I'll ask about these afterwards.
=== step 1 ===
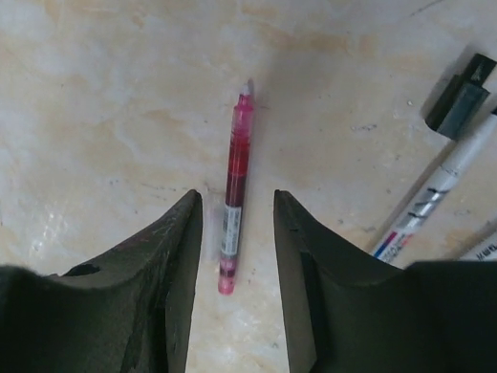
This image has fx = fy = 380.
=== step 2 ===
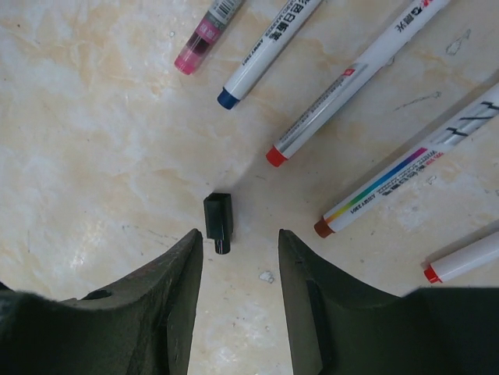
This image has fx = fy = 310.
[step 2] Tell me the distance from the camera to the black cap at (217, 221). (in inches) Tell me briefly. 6.4 inches.
